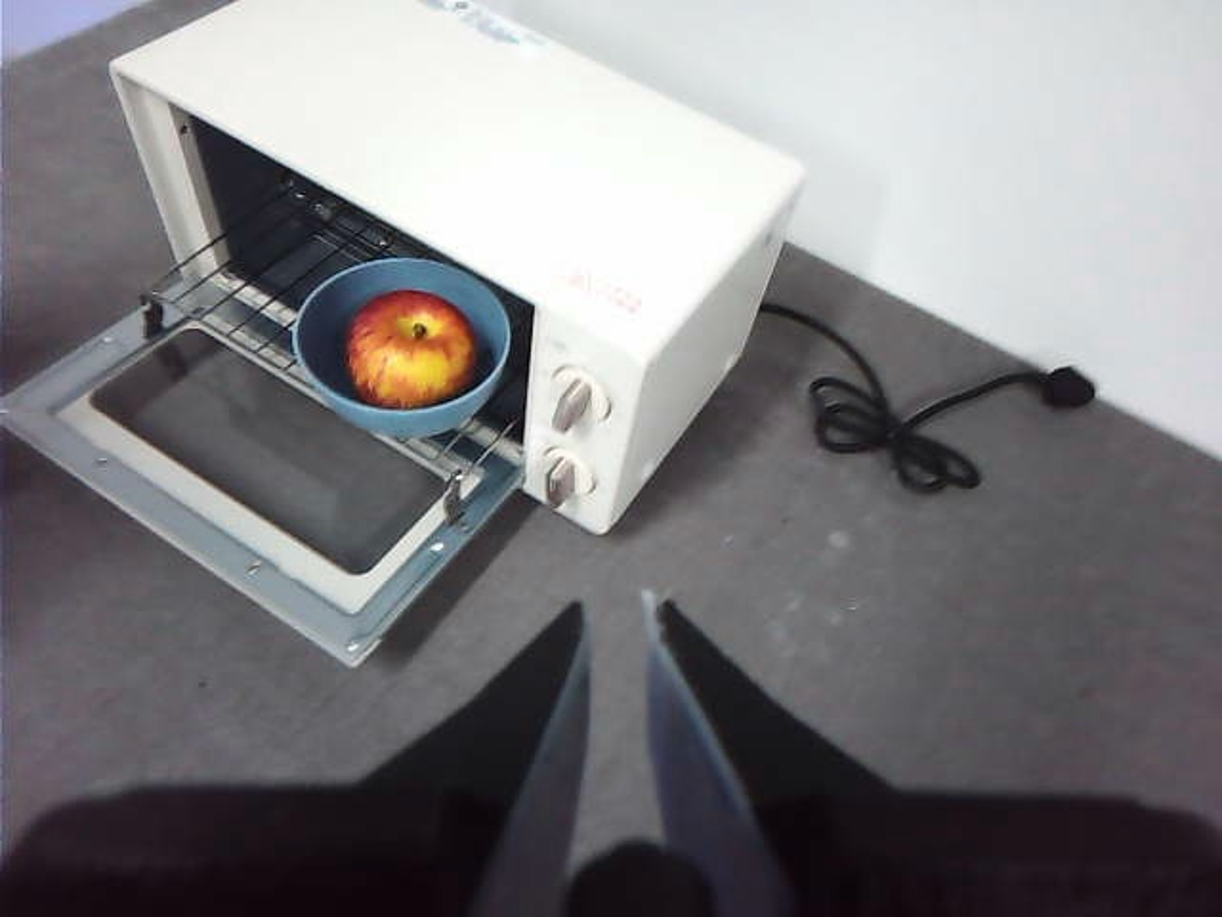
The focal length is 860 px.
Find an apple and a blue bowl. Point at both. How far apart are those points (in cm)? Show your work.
Apple: pixel (409, 339), depth ~ 47.0 cm
Blue bowl: pixel (319, 333), depth ~ 49.1 cm
Offset in the image plane ~ 5.6 cm
Depth offset = 49.1 - 47.0 = 2.1 cm
Total distance = sqrt(offset in the image plane**2 + depth offset**2) = sqrt(5.6**2 + 2.1**2) = 6.0 cm
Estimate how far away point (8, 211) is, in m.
0.677
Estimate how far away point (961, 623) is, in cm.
59.4
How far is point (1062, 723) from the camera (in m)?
0.562
